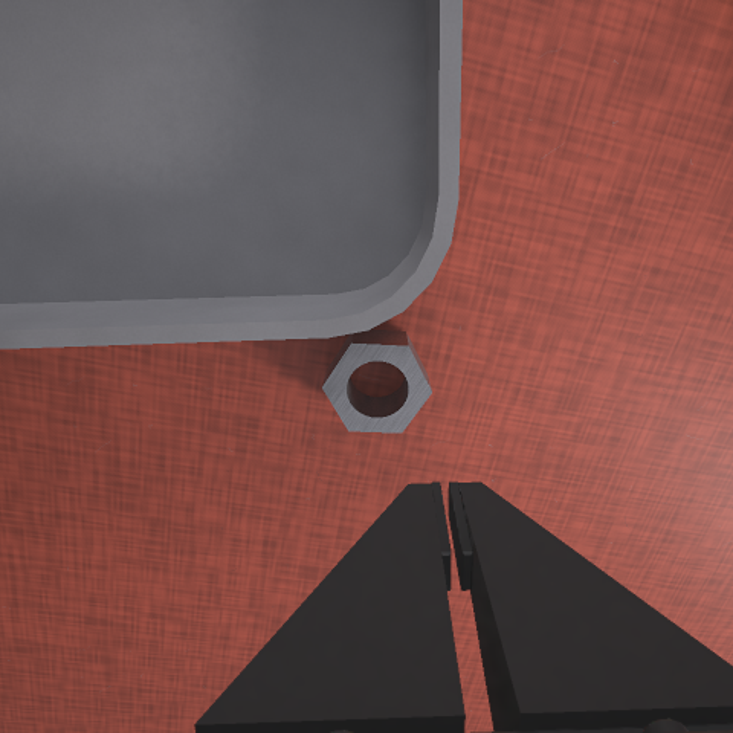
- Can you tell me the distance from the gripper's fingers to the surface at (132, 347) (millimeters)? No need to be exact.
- 154 millimeters.
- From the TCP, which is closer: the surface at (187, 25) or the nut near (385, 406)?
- The nut near (385, 406).
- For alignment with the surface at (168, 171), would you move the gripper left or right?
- Left.
